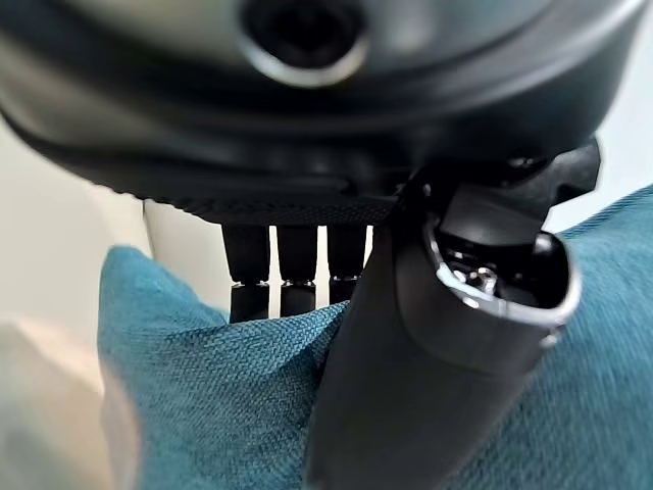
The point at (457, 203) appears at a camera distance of 0.07 m.
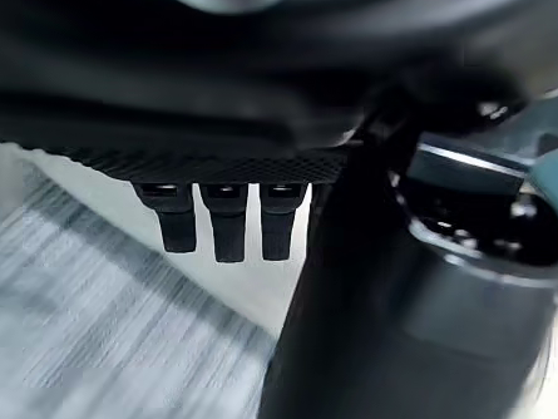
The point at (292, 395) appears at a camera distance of 0.08 m.
